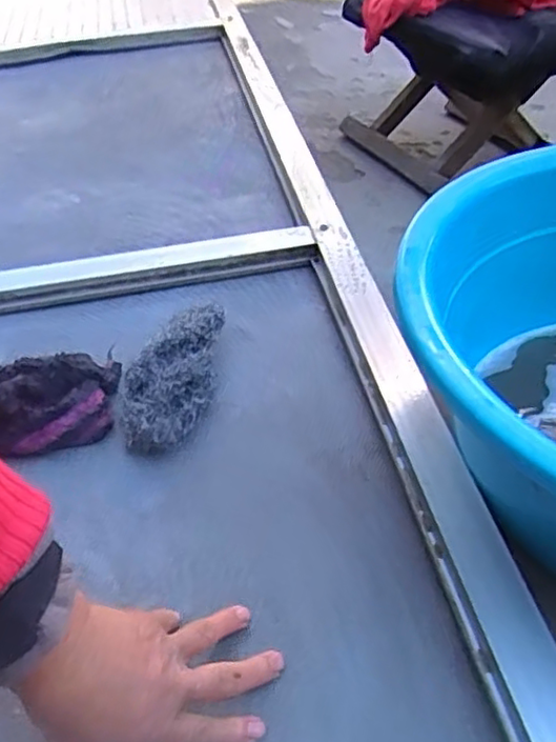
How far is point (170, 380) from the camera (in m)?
0.572
